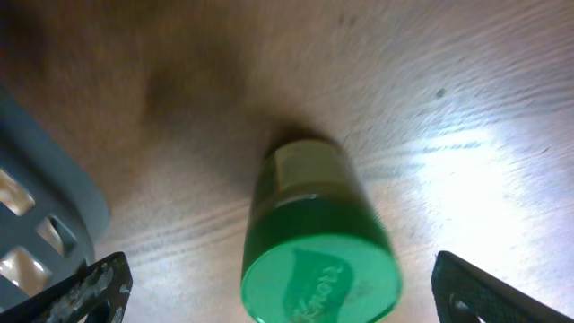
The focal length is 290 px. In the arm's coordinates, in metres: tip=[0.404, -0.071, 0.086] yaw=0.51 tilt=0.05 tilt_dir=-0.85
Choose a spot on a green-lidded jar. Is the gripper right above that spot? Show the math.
Green-lidded jar: pixel (321, 277)
Going straight down, the gripper lands at: (283, 229)
Offset right in the picture ≈ 0.015 m
Offset up in the picture ≈ -0.019 m
Picture right, in the arm's axes = (cos(yaw), sin(yaw)) = (cos(0.51), sin(0.51)) = (0.873, 0.488)
Picture up, in the arm's axes = (-sin(yaw), cos(yaw)) = (-0.488, 0.873)
Move = offset right · picture right + offset up · picture up = 0.015 · (0.873, 0.488) + (-0.019) · (-0.488, 0.873) = (0.022, -0.009) m
New position = tip + move = (0.404, -0.071) + (0.022, -0.009) = (0.426, -0.080) m
Distance to move = √(0.022² + (-0.009)²) = 0.024 m
Lined up (within 0.02 m)? 0.024 ≥ 0.02, so no
